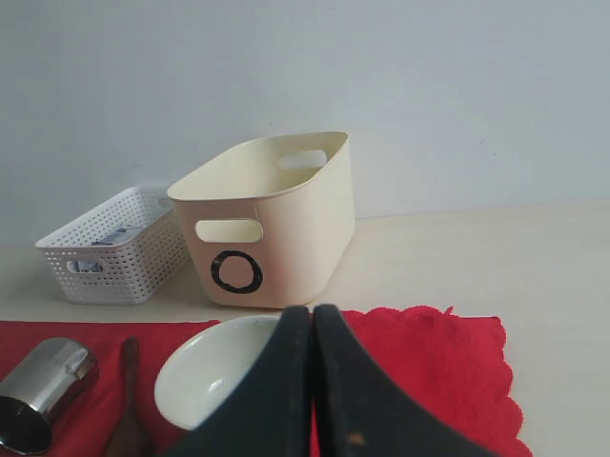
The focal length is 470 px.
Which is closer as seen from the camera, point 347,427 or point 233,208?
point 347,427

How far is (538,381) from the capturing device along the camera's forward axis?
0.339 metres

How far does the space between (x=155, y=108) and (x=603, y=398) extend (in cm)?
58.4

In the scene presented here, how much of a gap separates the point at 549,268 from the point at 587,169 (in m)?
0.180

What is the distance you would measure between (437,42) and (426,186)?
179 mm

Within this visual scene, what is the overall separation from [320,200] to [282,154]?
0.205 m

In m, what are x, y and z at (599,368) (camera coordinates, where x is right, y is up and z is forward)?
(0.213, -0.115, 0.341)

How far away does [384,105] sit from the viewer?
583mm

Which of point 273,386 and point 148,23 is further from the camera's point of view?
point 148,23

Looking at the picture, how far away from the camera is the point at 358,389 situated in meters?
0.078

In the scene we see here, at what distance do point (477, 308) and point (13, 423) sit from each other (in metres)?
0.373

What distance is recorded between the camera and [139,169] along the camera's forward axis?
695mm

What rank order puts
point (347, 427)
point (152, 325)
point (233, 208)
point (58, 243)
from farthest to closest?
1. point (58, 243)
2. point (152, 325)
3. point (233, 208)
4. point (347, 427)

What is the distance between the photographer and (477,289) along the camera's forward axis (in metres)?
0.450

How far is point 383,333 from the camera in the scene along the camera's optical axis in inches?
14.72

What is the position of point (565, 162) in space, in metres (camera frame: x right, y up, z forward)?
(0.316, 0.057, 0.573)

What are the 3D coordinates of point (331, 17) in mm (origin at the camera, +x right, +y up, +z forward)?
(32, 223, 550)

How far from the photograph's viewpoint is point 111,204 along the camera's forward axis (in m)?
0.670

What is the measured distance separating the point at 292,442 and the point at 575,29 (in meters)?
0.581

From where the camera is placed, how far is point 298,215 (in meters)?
0.415

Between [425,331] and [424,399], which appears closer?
[424,399]

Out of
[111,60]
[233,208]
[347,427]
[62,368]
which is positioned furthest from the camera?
[111,60]

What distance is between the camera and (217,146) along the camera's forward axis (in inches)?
25.73
